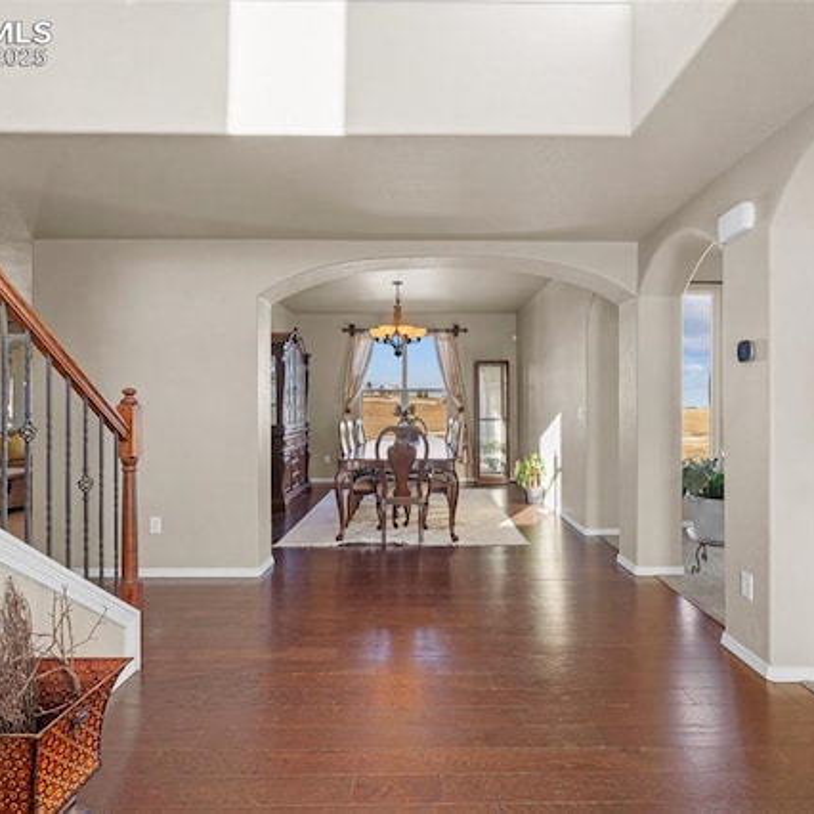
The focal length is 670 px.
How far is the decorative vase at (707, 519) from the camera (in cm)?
434.8
